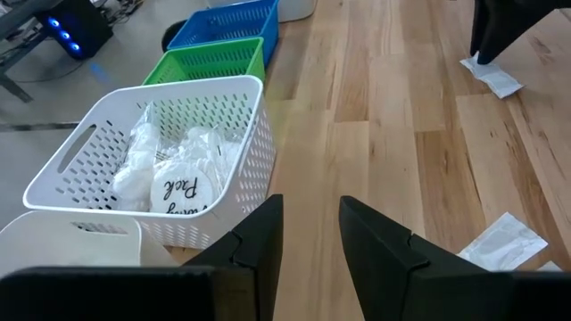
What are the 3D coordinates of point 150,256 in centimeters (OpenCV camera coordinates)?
(-9.4, 6.4, 19.7)

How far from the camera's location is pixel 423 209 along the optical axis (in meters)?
0.24

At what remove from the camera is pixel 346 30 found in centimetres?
44.0

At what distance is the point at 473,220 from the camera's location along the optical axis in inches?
8.72

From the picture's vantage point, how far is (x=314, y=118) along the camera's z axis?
13.29 inches

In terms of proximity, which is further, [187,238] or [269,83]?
[269,83]

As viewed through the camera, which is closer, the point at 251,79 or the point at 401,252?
the point at 401,252

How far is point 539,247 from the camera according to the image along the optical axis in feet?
0.58

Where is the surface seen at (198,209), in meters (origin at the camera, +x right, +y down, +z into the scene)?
(-0.077, 0.041, 0.250)

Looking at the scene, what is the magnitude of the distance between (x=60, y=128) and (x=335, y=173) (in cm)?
266.6

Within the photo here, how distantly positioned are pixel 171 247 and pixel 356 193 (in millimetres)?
179

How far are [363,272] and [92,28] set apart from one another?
3.89m

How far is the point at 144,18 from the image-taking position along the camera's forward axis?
333.3 centimetres

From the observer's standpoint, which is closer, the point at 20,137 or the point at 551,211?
the point at 551,211

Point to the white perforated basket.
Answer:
[178,134]

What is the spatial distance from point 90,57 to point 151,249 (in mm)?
3612

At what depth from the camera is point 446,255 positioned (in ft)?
0.21

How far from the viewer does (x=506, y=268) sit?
19.2 cm
